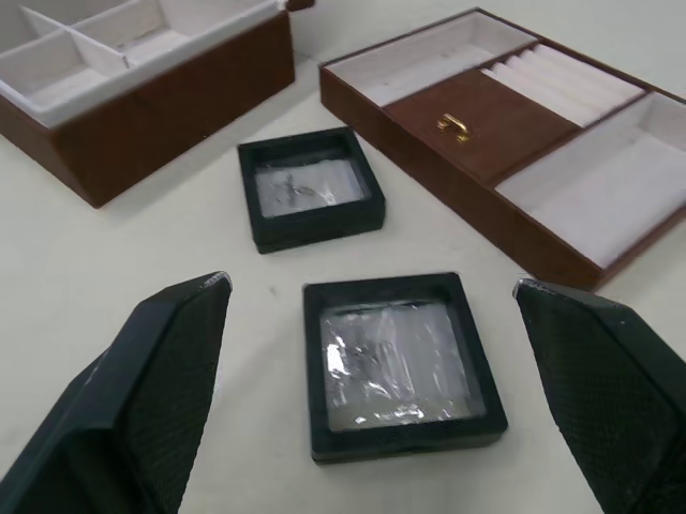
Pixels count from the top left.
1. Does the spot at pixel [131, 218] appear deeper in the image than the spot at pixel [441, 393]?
yes
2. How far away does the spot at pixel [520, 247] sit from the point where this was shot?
19.4 centimetres
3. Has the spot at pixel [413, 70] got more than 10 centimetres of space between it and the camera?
yes
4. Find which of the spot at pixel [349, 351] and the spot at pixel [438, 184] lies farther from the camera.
the spot at pixel [438, 184]
